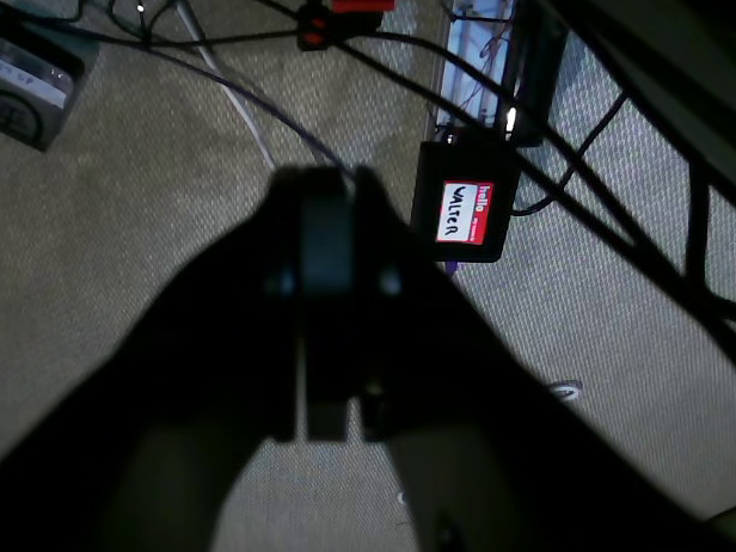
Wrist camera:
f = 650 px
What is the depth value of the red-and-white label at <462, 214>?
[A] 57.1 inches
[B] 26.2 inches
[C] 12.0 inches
B

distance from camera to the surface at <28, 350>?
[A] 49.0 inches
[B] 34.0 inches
B

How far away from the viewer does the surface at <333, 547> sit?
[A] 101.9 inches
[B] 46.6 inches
B

